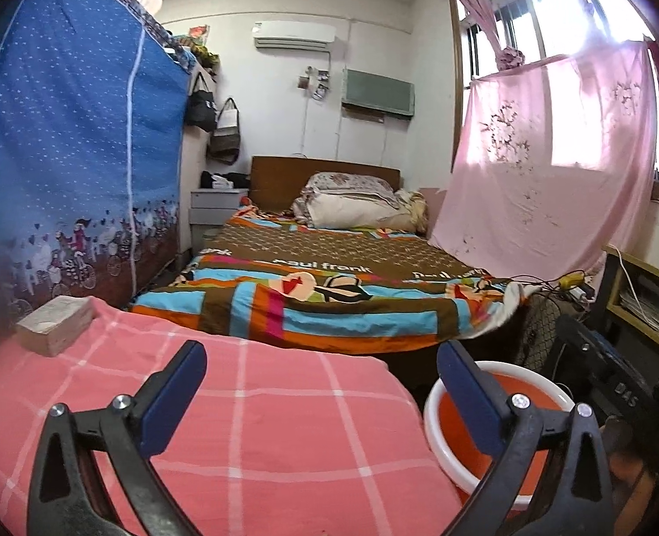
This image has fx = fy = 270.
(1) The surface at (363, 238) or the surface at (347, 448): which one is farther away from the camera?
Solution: the surface at (363, 238)
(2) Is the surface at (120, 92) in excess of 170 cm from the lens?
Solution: nope
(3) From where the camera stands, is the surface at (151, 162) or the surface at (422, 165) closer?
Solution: the surface at (151, 162)
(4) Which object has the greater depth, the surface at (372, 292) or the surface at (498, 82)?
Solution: the surface at (498, 82)
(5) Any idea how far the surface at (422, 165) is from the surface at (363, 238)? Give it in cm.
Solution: approximately 104.9 cm
